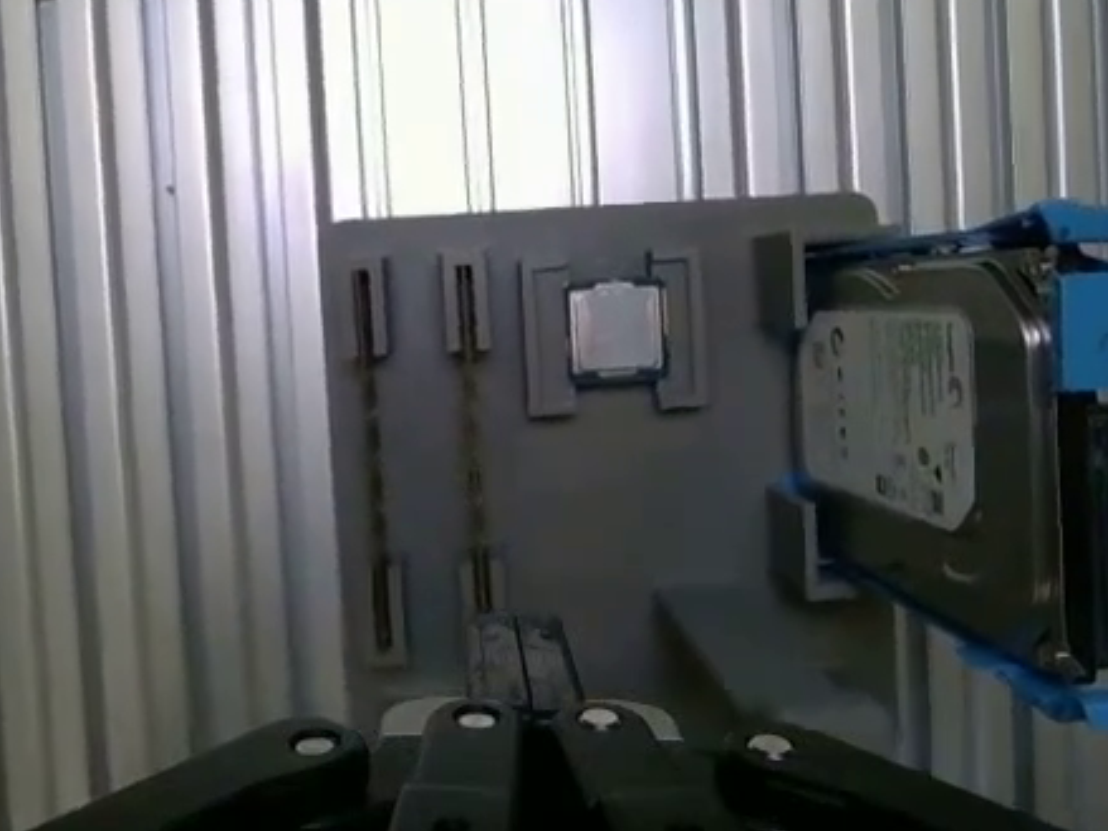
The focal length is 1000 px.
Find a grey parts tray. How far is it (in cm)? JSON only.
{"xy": [561, 400], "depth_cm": 36.0}
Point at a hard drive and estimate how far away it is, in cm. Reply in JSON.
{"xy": [960, 433], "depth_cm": 25.6}
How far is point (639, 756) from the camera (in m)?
0.107
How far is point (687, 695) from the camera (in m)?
0.372
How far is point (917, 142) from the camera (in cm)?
37.3
